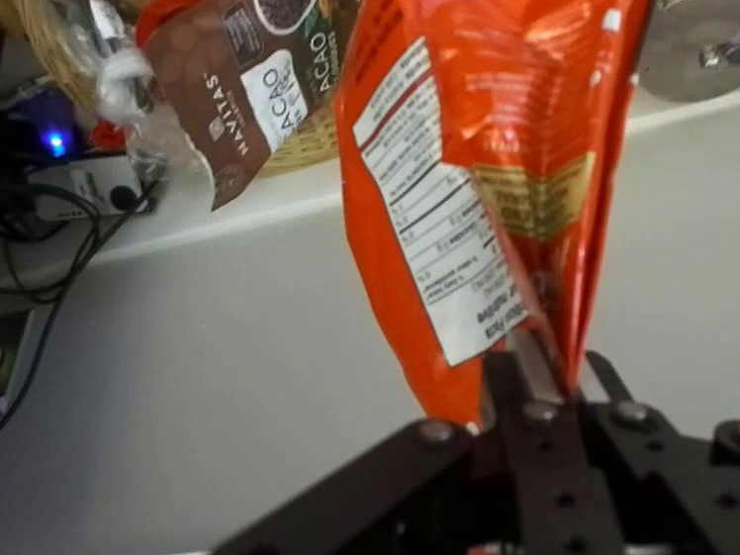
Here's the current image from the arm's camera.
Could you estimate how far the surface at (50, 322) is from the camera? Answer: 0.700m
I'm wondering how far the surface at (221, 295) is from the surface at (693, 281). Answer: 0.393m
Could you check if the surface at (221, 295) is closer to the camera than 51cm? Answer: no
